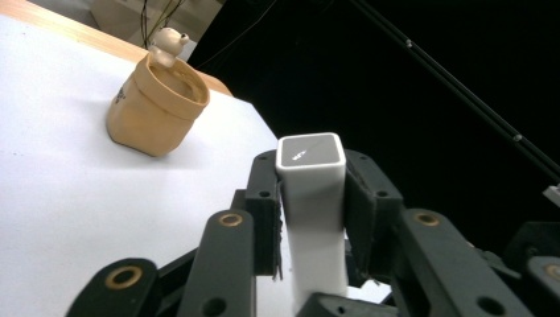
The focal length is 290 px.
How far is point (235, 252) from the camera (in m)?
0.06
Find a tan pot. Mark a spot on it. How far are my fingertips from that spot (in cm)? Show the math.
Where the fingertips would meet: at (304, 177), depth ≈ 11.4 cm
Tan pot: at (160, 102), depth ≈ 23.8 cm
Forward = object depth − fingertip depth = 23.8 − 11.4 = 12.4 cm
Right of the fingertips ≈ -10.9 cm
Down from the fingertips ≈ -5.4 cm
Distance = √(forward² + right² + down²) = √(12.4² + (-10.9)² + (-5.4)²) = 17.4 cm
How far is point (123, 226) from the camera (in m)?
0.21
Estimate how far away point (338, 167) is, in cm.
8.7
